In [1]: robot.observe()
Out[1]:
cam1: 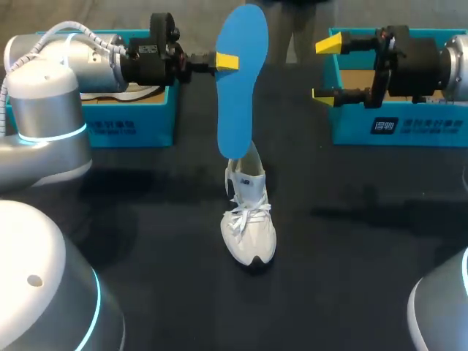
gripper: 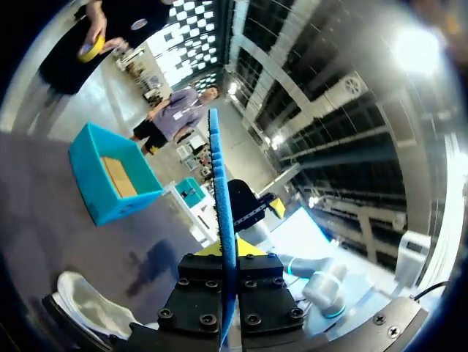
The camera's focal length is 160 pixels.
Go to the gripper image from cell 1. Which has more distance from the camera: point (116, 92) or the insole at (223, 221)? Point (116, 92) is further away.
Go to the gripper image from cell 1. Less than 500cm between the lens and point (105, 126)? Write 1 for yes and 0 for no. 1
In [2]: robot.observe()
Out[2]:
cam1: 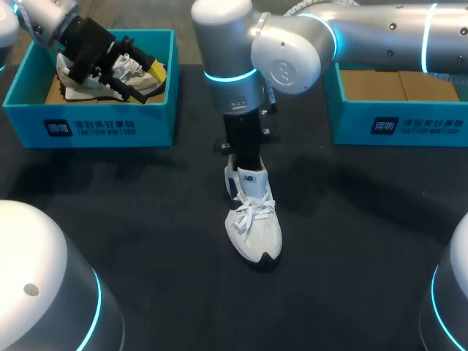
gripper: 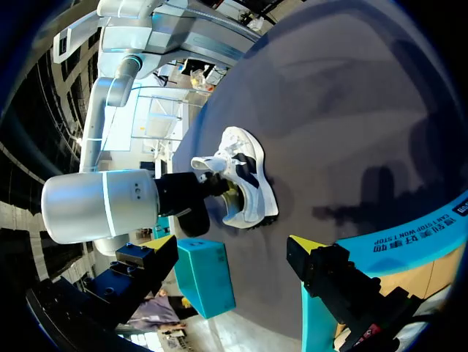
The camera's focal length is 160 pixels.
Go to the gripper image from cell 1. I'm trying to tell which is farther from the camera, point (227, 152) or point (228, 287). The more distant is point (227, 152).
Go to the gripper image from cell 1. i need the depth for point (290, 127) Depth: 598cm.
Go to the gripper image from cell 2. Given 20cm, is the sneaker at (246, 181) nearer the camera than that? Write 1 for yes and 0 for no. 0
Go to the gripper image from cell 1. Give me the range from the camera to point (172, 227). About 81cm from the camera.
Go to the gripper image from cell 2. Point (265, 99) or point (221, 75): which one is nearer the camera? Going with point (265, 99).
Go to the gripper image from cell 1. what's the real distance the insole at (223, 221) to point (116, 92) Somewhere around 553cm.
